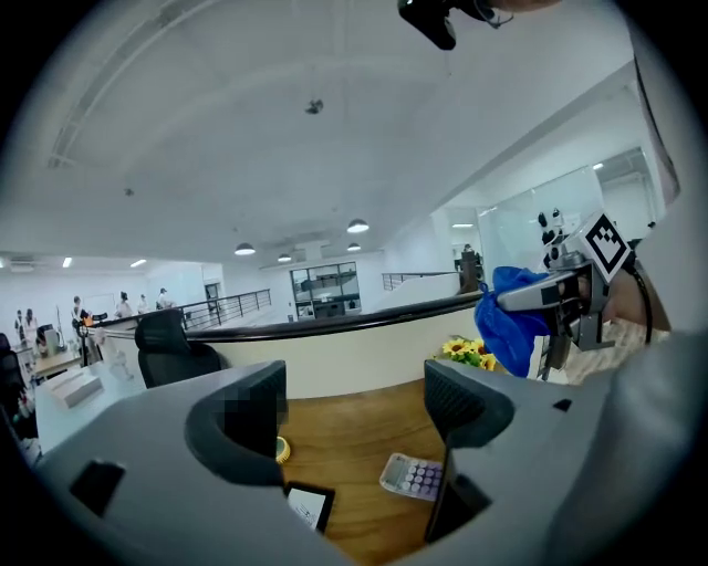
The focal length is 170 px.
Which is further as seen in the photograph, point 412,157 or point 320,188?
point 320,188

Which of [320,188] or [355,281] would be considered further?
[355,281]

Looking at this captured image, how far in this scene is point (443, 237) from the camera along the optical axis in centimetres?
314.3

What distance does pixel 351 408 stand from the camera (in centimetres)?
49.4

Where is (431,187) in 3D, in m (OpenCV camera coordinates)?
(1.234, -1.552, 2.408)

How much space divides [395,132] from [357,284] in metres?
5.05

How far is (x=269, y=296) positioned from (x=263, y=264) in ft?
4.46

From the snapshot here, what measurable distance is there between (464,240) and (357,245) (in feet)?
12.34

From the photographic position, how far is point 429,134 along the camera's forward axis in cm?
188.7

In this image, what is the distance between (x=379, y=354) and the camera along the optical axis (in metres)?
0.58

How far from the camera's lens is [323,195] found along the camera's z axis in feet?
12.31

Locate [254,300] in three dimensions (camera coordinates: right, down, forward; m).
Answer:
(-3.825, 0.712, 5.676)

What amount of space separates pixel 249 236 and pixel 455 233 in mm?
5745

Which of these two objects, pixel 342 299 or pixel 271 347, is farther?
pixel 342 299

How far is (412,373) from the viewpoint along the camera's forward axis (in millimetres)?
594

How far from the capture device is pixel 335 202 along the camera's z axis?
4166 millimetres

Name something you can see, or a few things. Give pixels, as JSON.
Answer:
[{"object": "calculator", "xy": [414, 475]}]

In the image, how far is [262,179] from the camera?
278.3 centimetres
